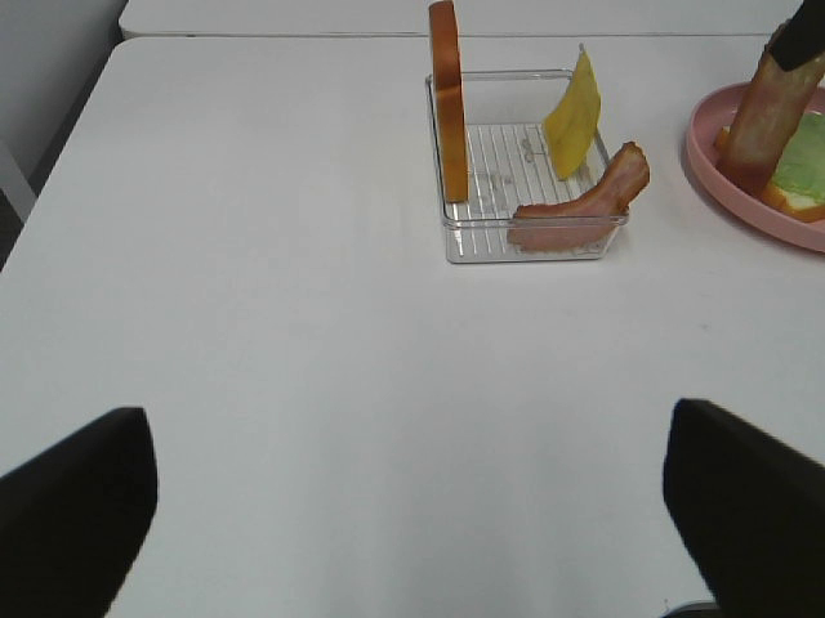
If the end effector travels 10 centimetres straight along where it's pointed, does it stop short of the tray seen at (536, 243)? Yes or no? Yes
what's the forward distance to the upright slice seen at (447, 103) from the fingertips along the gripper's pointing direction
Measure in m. About 0.368 metres
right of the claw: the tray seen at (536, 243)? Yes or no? Yes
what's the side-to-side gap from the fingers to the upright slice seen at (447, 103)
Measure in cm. Right 3.2 centimetres
